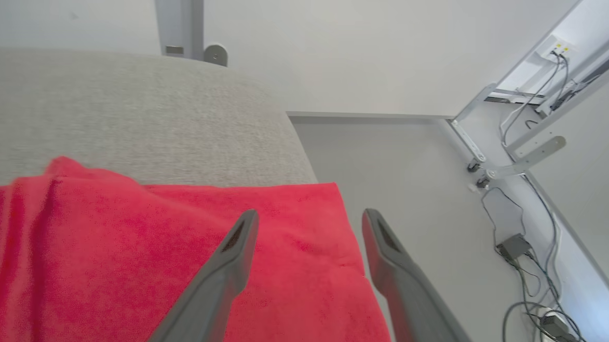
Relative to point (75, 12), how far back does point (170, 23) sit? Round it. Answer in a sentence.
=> Relative to the camera, point (170, 23) is deeper than point (75, 12) by 7 centimetres.
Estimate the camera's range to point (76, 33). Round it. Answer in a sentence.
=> Relative to the camera, point (76, 33) sits at a depth of 35 centimetres.
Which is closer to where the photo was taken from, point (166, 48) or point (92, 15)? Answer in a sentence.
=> Of point (166, 48) and point (92, 15), the camera is closer to point (92, 15).
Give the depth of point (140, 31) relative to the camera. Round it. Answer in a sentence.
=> Relative to the camera, point (140, 31) sits at a depth of 38 centimetres.
